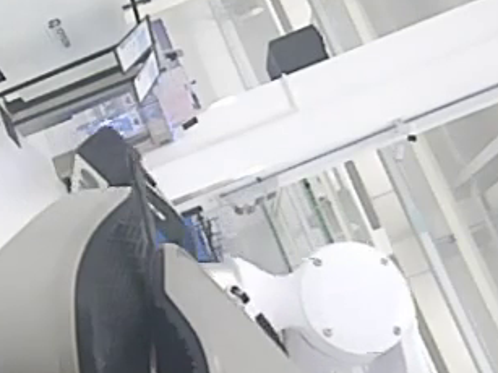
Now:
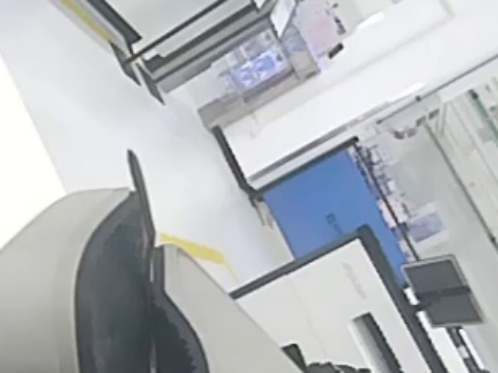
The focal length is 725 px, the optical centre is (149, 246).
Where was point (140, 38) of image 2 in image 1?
[4, 78]
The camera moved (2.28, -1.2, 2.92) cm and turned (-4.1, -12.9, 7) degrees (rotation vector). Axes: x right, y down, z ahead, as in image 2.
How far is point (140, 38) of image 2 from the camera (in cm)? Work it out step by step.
Same point in image 1: (4, 78)
Lens distortion: small
Corrected for the turn = (4, 78) rotated by (4.1, 12.9, -7) degrees = (145, 36)
Parallax in x = 145 − 140 = 5 px, too small to triangulate
Estimated depth ≈ 405.8 cm
